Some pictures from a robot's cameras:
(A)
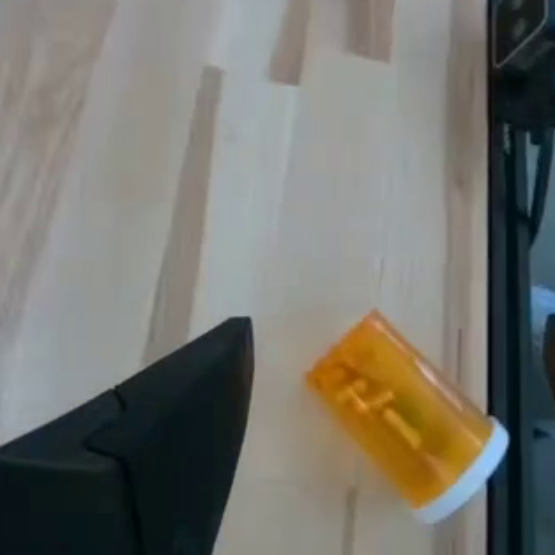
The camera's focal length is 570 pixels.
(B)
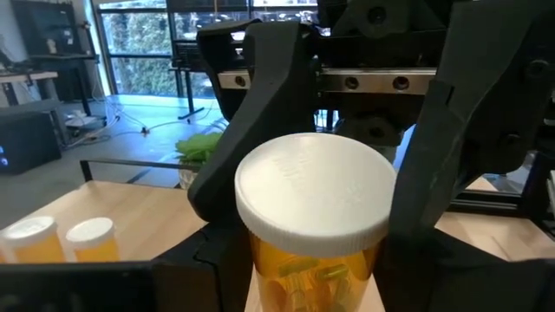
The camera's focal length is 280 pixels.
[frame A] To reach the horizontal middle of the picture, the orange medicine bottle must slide left.
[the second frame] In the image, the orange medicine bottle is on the left.
